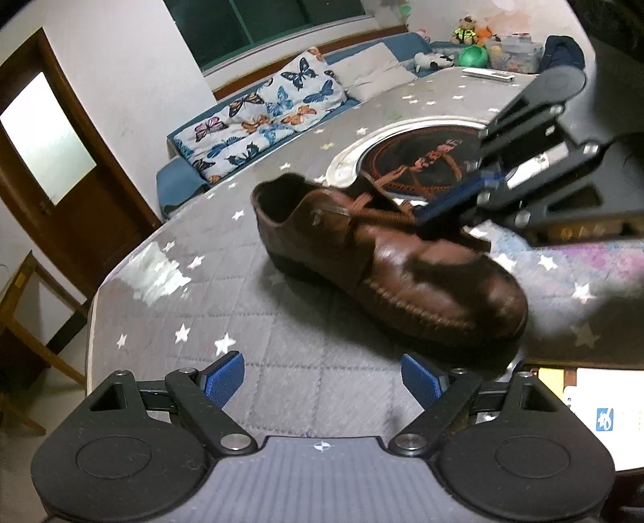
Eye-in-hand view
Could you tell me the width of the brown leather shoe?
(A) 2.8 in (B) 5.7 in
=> A
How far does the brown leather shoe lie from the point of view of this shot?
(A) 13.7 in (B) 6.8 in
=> B
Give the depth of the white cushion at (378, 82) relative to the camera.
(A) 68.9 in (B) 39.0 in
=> A
